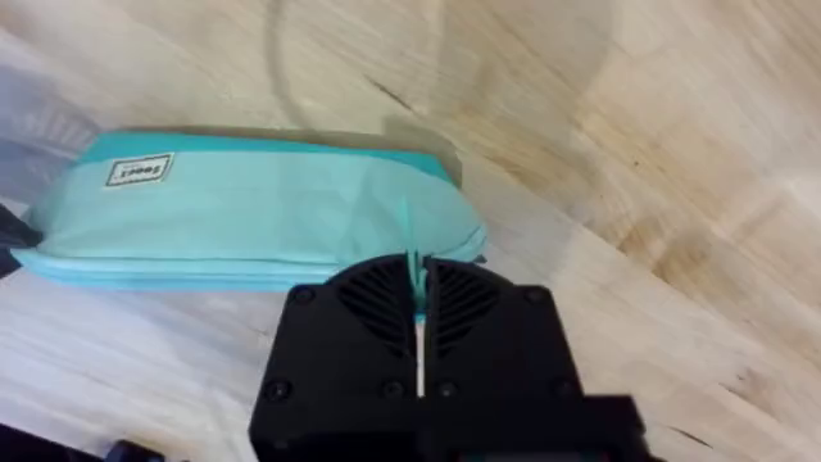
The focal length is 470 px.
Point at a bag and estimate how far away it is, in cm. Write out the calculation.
Location: (177, 211)
Opposite edges: (33, 209), (477, 215)
Span in pixels = √((477 − 33)² + (215 − 209)²) = 444 px
Actual span ≈ 22.4 cm
Depth = focal length × actual span ÷ span in pixels = 470 × 22.4 ÷ 444 = 23.7 cm
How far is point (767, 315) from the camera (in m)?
0.345
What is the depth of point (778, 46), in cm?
24.9
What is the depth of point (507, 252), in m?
0.318
